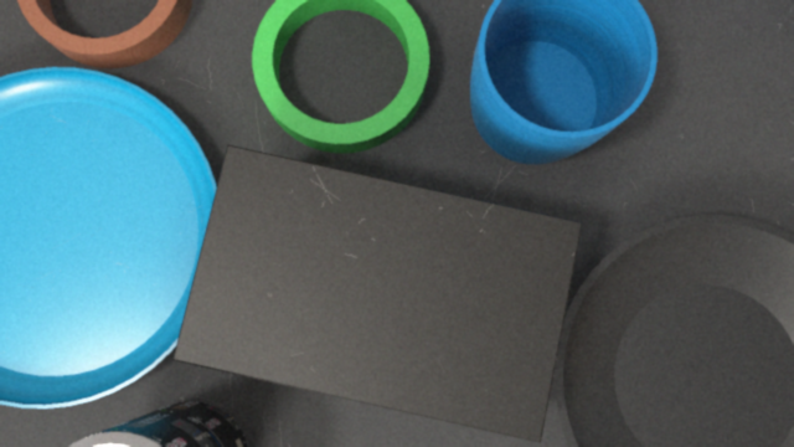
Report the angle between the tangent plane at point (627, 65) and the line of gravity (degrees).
2
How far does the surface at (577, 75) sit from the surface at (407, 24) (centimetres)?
10
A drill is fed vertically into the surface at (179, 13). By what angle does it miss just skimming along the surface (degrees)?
0
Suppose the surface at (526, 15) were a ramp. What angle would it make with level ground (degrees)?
87
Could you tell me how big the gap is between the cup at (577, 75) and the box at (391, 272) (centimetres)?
4
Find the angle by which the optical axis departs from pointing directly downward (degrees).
7
